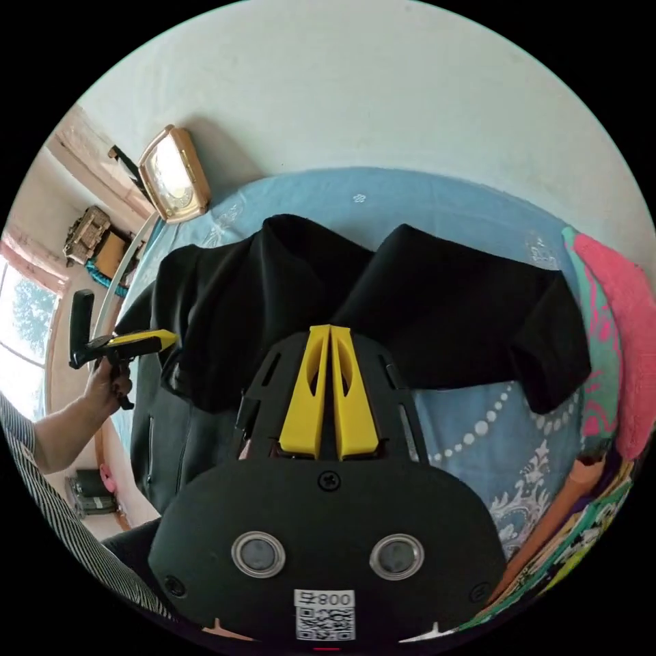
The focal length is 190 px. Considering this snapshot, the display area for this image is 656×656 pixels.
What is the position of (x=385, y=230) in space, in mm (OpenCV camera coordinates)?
(120, -233, 389)

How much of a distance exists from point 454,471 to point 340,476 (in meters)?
0.337

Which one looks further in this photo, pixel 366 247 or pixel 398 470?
pixel 366 247

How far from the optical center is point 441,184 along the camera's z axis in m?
0.381

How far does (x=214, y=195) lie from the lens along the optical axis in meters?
0.714

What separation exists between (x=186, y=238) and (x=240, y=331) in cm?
74.6

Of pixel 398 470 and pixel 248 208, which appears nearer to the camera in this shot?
pixel 398 470

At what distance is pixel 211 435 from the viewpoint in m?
0.360

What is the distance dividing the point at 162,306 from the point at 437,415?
27.51 inches

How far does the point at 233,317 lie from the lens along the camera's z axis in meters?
0.357

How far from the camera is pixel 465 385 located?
0.267 meters

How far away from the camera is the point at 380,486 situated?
4.4 centimetres

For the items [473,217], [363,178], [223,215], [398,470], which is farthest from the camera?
[223,215]

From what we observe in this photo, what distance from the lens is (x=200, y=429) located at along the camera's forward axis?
14.55 inches

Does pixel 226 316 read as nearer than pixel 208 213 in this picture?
Yes

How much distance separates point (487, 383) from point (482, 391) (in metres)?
0.017

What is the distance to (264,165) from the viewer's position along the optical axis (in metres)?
0.580

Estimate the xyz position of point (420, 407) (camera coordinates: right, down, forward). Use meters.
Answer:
(0.148, 0.122, 0.287)

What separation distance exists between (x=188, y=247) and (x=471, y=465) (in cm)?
89.1

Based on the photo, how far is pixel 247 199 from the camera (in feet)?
1.977

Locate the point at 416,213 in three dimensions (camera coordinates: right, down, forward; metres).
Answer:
(0.201, -0.286, 0.378)

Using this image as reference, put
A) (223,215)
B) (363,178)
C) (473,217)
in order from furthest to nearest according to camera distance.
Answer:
(223,215) > (363,178) > (473,217)

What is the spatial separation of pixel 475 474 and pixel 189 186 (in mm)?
1311
